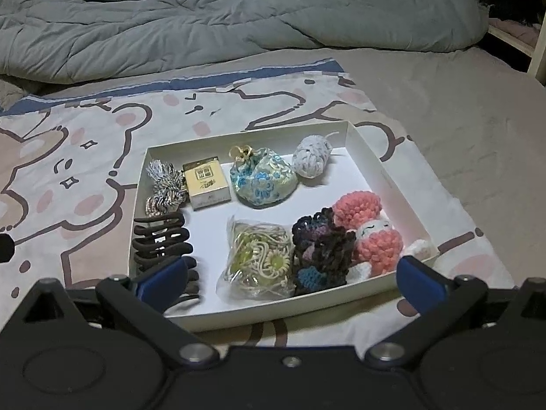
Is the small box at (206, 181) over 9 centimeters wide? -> no
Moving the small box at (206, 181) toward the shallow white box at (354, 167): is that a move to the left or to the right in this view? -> right
